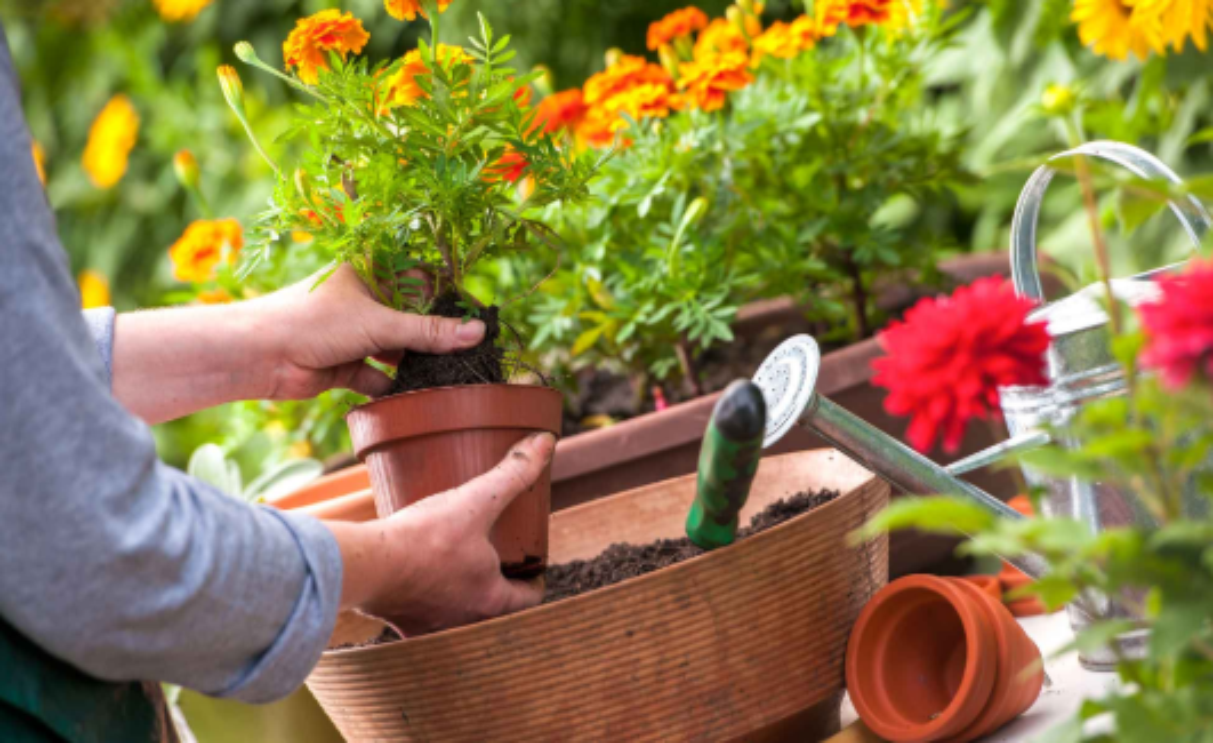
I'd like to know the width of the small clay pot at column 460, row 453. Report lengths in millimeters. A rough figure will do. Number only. 120
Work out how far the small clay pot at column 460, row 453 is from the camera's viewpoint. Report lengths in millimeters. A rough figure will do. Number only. 1060
